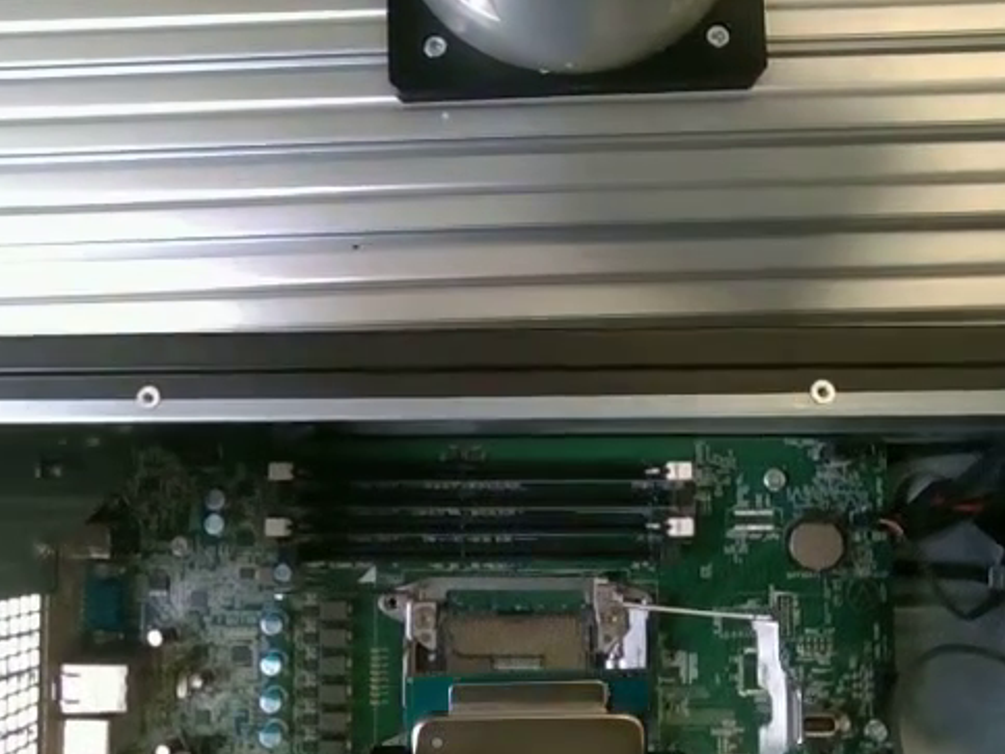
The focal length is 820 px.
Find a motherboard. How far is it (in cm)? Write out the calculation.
Location: (306, 580)
Edge pixels: (89, 641), (893, 657)
Size in the image = √((893 − 89)² + (657 − 641)²) = 804 px
Real size ≈ 30.8 cm
Depth = focal length × real size ÷ size in the image = 820 × 30.8 ÷ 804 = 31.4 cm
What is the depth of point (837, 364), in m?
0.166
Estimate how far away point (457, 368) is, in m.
0.168
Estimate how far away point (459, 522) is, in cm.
31.6
